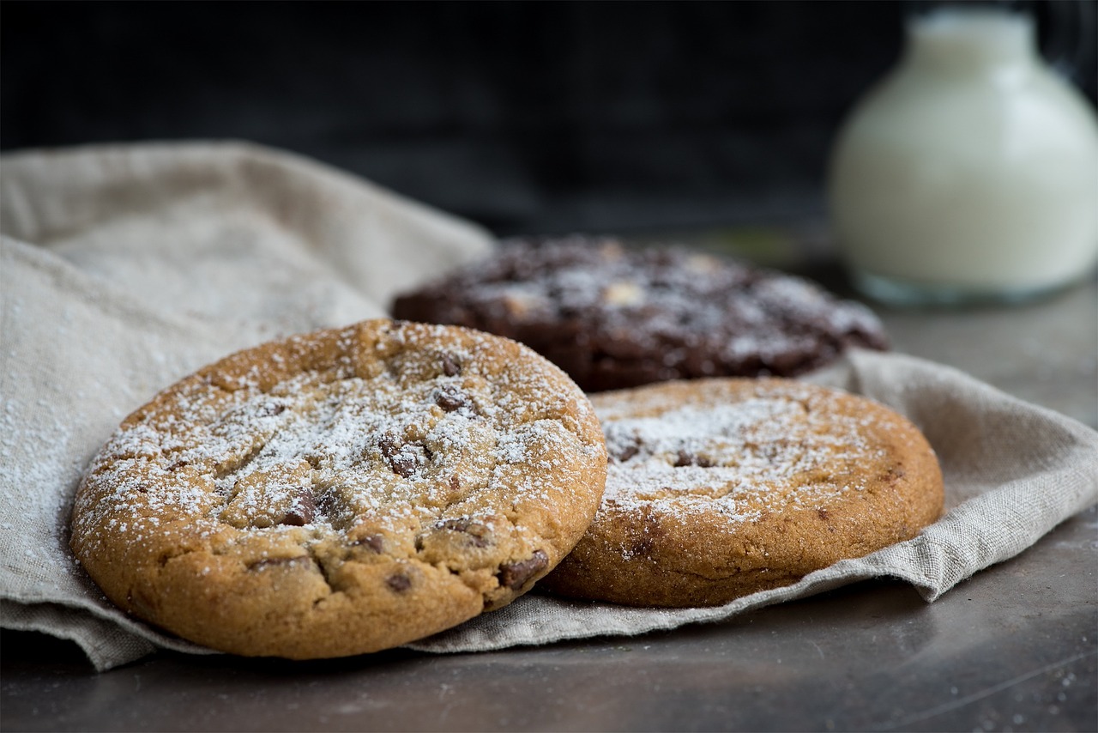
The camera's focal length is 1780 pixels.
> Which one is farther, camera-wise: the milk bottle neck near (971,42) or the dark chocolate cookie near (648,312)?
milk bottle neck
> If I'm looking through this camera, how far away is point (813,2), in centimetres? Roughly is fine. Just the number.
62
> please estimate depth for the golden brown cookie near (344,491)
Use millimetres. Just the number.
284
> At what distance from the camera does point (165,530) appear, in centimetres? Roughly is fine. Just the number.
28
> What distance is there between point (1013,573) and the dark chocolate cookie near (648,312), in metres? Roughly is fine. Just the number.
0.13
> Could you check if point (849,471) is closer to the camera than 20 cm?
nope
